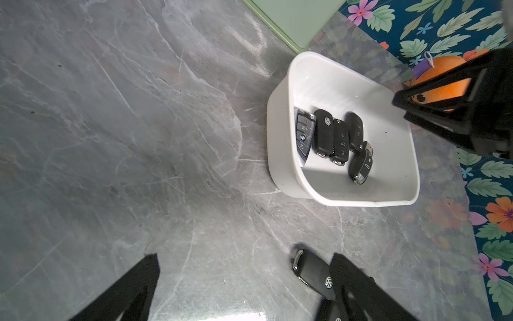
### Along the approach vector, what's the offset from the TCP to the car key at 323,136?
7 inches.

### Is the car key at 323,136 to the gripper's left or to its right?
Right.

